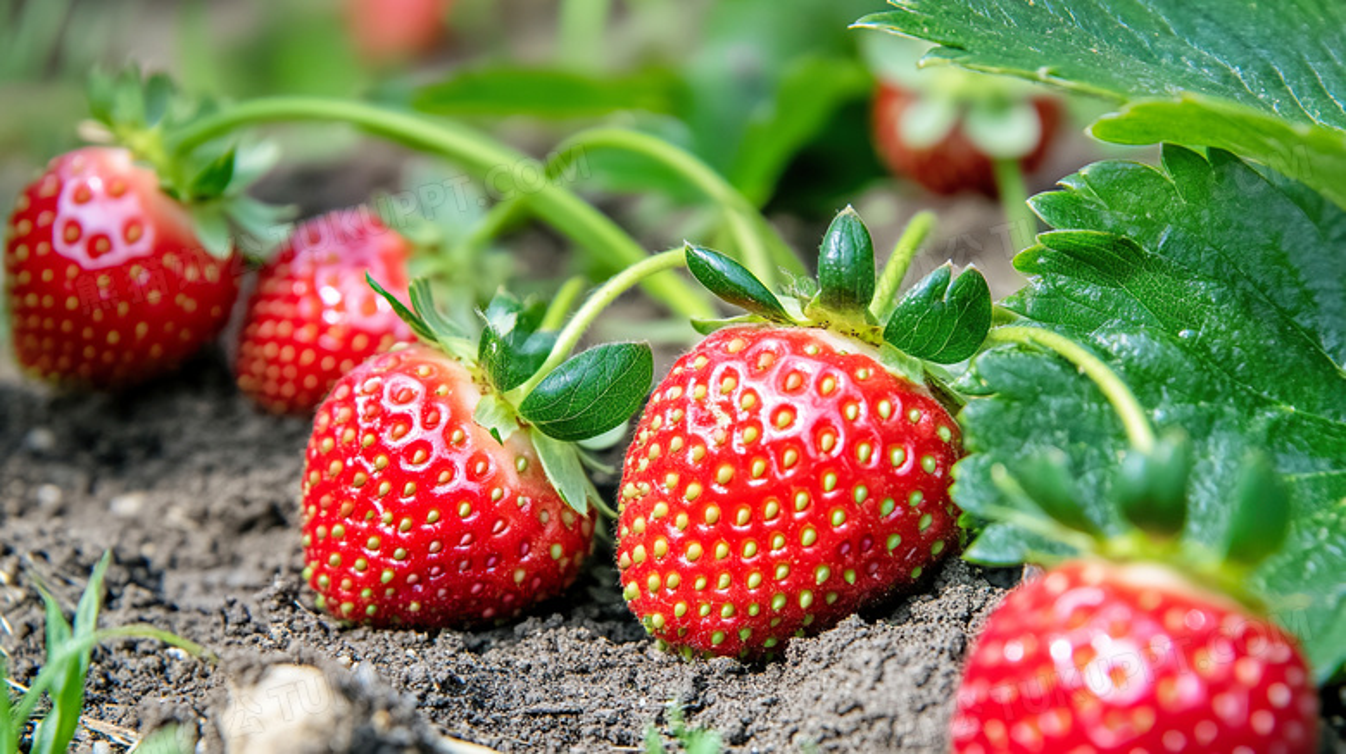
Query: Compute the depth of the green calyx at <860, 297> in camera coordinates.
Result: roughly 16.7 cm
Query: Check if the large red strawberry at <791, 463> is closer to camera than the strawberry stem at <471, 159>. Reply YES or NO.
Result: YES
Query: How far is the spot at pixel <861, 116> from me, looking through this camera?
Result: roughly 30.0 cm
